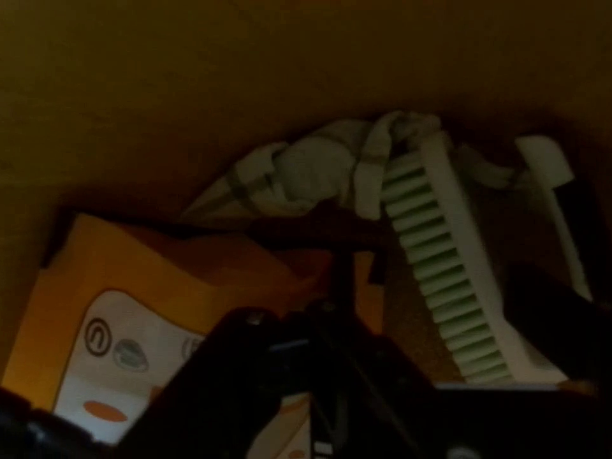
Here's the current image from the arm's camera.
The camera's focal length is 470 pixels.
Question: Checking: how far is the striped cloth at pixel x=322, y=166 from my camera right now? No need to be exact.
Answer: The striped cloth at pixel x=322, y=166 sits about 16 centimetres away.

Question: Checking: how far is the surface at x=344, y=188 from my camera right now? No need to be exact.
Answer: The surface at x=344, y=188 sits about 17 centimetres away.

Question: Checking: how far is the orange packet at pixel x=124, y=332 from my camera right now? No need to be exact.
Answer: The orange packet at pixel x=124, y=332 sits about 15 centimetres away.

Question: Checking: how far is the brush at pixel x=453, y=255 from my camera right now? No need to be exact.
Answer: The brush at pixel x=453, y=255 sits about 16 centimetres away.

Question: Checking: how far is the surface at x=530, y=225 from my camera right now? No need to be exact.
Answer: The surface at x=530, y=225 sits about 18 centimetres away.

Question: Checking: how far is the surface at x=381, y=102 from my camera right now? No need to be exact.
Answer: The surface at x=381, y=102 sits about 16 centimetres away.

